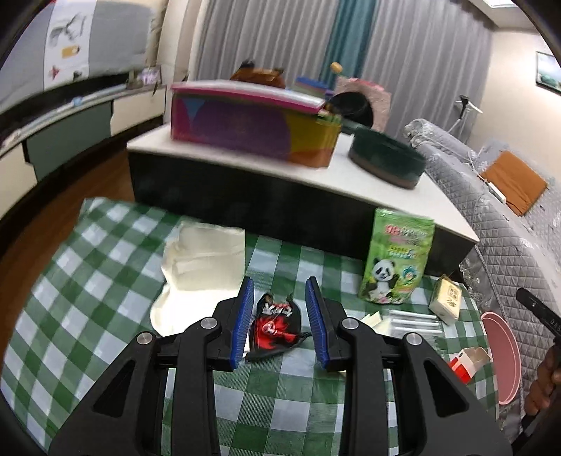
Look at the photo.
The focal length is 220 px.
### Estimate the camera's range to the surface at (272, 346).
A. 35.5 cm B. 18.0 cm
B. 18.0 cm

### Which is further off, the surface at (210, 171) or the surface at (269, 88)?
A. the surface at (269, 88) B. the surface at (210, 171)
A. the surface at (269, 88)

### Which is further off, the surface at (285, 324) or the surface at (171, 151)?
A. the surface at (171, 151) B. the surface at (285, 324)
A. the surface at (171, 151)

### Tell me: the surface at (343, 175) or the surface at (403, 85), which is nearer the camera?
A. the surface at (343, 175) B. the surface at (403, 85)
A. the surface at (343, 175)

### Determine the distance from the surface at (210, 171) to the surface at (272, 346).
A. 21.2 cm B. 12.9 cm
A. 21.2 cm

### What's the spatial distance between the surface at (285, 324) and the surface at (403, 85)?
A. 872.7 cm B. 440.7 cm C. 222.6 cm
C. 222.6 cm

